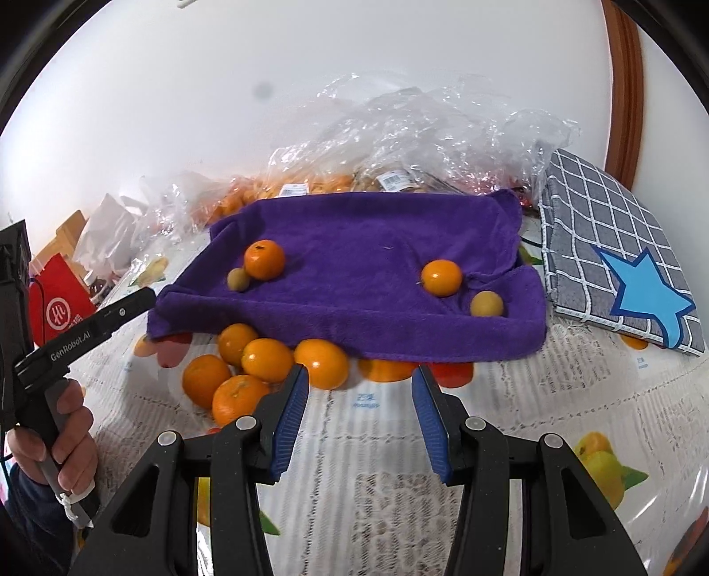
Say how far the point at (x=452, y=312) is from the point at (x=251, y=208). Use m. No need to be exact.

0.30 m

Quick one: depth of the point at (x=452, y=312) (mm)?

198 mm

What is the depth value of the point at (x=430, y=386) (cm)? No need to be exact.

9 cm

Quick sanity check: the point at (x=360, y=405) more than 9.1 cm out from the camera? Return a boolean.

True

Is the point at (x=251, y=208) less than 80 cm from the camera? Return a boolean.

True

